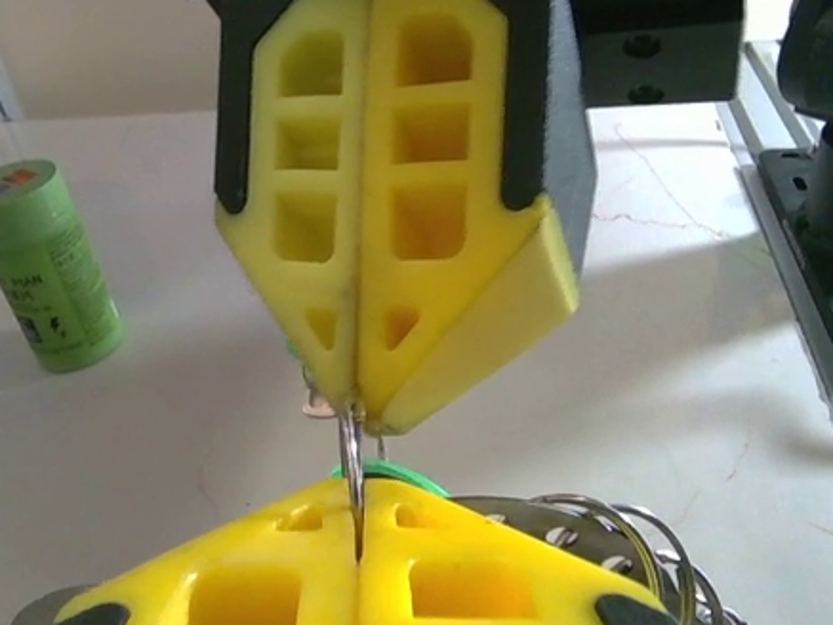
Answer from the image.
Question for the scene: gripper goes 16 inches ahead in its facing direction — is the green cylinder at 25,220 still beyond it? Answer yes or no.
no
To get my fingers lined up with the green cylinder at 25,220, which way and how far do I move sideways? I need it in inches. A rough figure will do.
Approximately 6 inches left.
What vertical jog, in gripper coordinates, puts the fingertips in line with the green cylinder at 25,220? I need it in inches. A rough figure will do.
Go 3 inches down.
